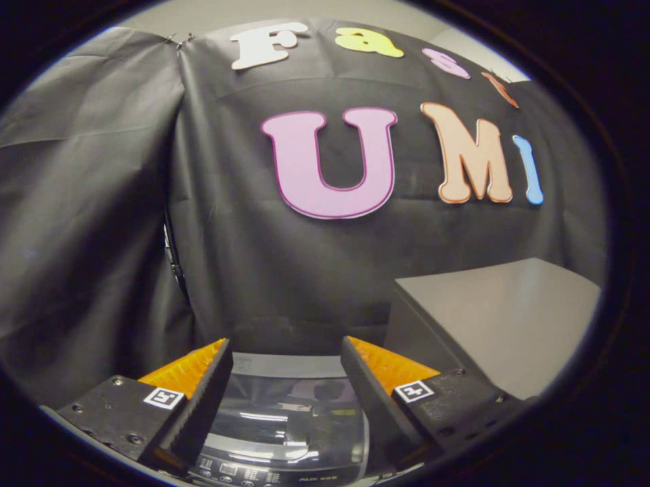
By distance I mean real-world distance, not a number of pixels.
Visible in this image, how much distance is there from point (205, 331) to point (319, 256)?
0.386 meters

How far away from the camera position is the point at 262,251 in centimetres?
48.8

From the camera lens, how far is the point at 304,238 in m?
0.482

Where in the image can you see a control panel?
(248, 473)

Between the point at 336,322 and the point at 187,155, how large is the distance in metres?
0.609

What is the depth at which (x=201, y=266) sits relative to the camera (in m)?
0.483

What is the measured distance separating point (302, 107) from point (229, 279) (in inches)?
20.40

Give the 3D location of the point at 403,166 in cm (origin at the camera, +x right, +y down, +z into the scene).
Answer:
(18.6, -20.1, 45.8)

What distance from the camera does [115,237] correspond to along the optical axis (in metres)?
0.290

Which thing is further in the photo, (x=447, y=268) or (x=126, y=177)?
(x=447, y=268)

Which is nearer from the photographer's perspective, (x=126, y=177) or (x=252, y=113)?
(x=126, y=177)

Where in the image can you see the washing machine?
[283,433]

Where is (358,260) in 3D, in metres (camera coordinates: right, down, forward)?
(0.074, 0.041, 0.483)

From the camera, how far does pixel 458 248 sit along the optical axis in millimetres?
475

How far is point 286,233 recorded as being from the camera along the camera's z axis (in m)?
0.483

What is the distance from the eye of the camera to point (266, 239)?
0.486 metres

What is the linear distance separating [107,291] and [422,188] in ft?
2.339

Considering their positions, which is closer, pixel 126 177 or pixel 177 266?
pixel 126 177

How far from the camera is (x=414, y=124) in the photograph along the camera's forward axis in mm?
441
